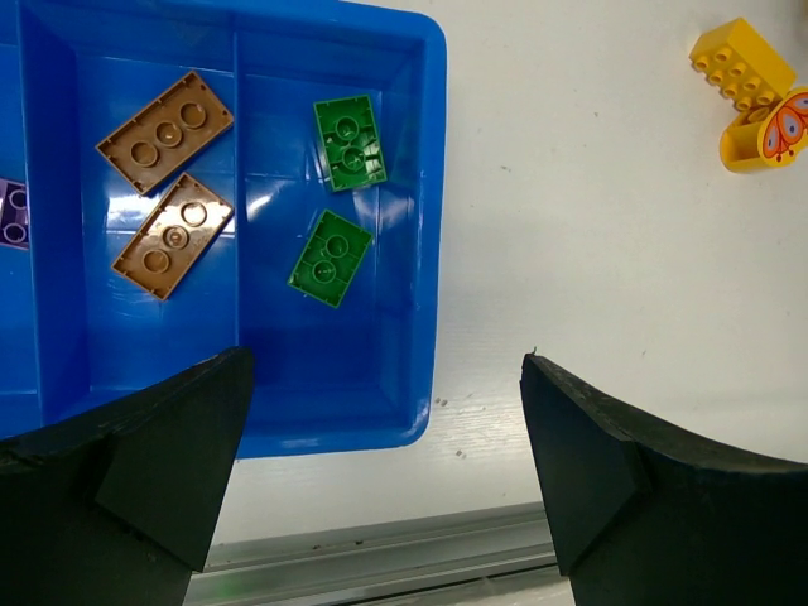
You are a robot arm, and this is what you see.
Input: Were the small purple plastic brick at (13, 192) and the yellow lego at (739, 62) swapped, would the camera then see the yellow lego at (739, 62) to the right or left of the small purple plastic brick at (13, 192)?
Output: Left
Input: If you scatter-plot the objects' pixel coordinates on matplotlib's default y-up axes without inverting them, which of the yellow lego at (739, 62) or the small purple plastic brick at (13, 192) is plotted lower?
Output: The yellow lego
